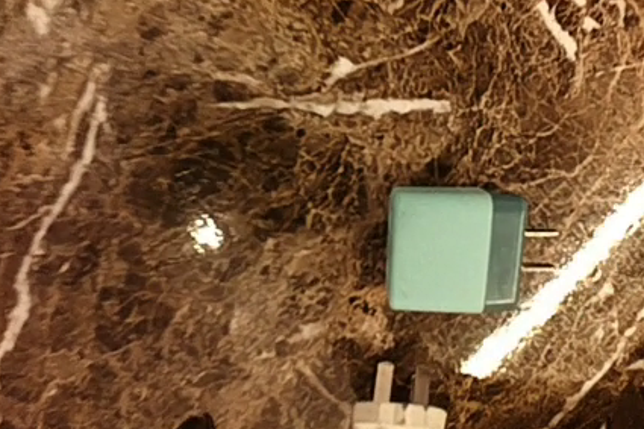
[request] Would the NumPy slice img[:, :img.shape[1] // 2] include the teal plug?
[A] no
[B] yes
[reply] A
[request] If the robot shifts sideways to the camera's left, does it go away from or toward the teal plug?
[A] away from
[B] toward
[reply] A
